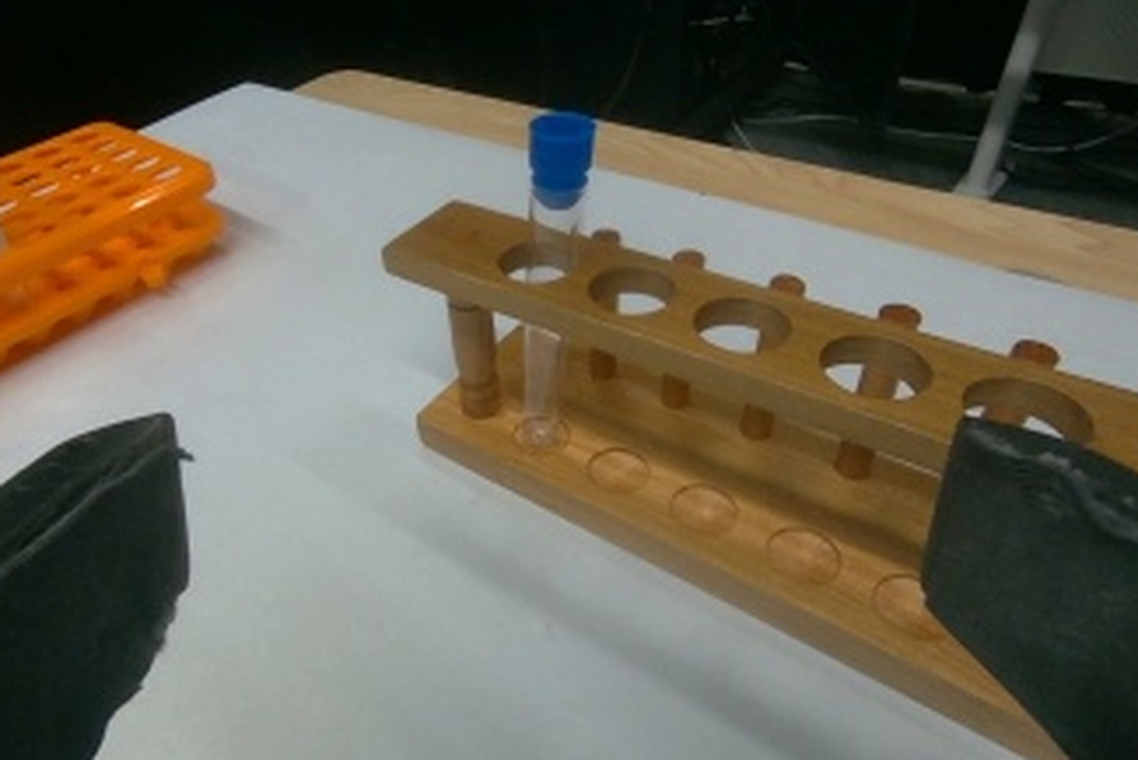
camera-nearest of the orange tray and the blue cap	blue cap
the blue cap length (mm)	22
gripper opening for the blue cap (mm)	14
